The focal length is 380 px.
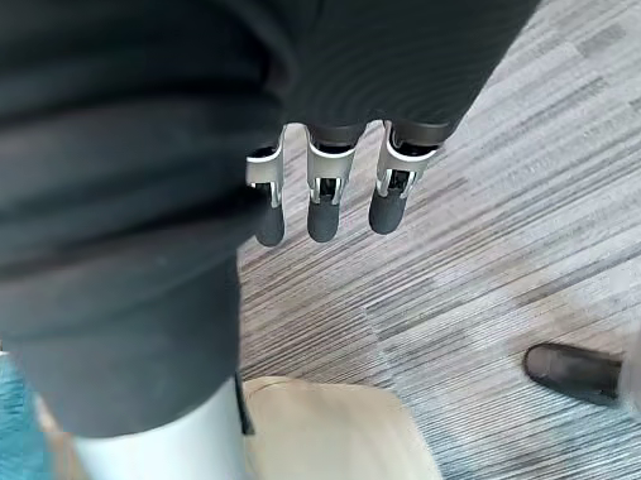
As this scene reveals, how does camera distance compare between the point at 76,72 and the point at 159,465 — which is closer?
the point at 76,72

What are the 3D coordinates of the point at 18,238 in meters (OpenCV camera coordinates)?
(-0.038, 0.000, 0.046)

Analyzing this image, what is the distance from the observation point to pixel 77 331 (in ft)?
0.18

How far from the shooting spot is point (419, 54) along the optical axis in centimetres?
7.2

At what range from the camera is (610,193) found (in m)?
0.52

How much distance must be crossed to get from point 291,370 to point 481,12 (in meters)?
0.60

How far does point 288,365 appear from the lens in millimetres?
612

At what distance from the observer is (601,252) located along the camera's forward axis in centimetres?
50.3

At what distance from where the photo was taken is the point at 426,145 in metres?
0.13

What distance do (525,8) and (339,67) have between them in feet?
0.10

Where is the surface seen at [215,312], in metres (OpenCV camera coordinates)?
(-0.019, 0.013, 0.067)

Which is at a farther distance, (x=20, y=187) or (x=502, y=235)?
(x=502, y=235)

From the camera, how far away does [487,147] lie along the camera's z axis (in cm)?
58.5

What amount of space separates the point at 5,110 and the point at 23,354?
0.04 metres

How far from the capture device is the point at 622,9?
22.56 inches

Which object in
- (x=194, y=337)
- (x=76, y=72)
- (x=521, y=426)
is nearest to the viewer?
(x=76, y=72)

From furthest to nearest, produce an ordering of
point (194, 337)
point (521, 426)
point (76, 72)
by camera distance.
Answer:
point (521, 426) > point (194, 337) > point (76, 72)

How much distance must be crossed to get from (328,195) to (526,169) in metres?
0.49

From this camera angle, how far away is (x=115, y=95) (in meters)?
0.04

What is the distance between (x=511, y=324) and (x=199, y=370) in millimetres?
537

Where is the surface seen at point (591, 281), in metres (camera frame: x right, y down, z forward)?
(0.338, 0.053, 0.499)

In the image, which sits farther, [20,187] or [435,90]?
[435,90]

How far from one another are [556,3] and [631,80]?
16.5 cm
